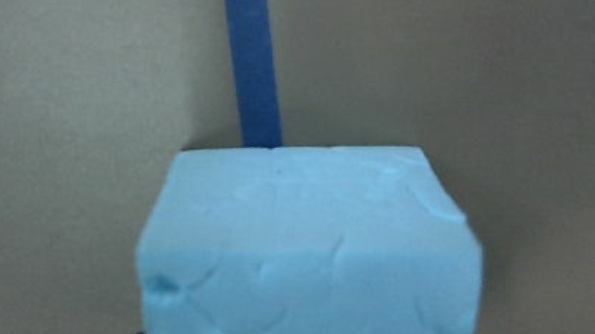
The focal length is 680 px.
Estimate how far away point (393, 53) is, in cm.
16.0
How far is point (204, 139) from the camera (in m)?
0.170
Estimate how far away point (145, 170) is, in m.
0.174
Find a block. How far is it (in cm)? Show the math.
Position in the image: (311, 276)
Opposite edges: (144, 308), (477, 308)
Span in pixels = 477 − 144 = 333 px
Actual span ≈ 5.7 cm
Depth = focal length × actual span / span in pixels = 680 × 5.7 / 333 = 11.6 cm
